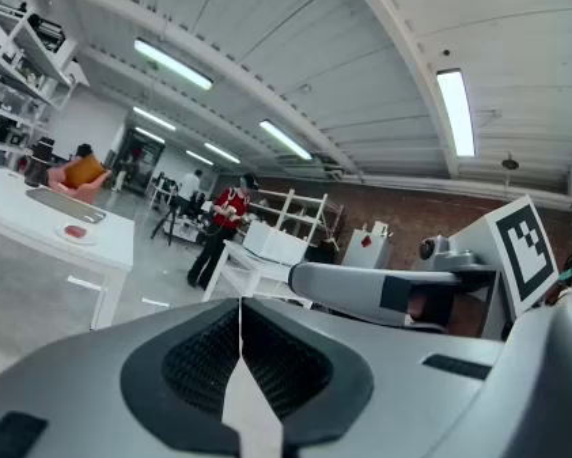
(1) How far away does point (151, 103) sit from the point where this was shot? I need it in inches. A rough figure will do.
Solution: 155 inches
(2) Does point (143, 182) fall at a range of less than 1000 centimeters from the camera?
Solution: yes
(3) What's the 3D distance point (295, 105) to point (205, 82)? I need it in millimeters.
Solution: 1412 millimeters
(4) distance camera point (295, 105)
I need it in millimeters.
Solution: 2862 millimeters
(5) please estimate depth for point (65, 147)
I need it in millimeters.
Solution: 3221 millimeters
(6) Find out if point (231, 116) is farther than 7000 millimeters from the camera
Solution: no
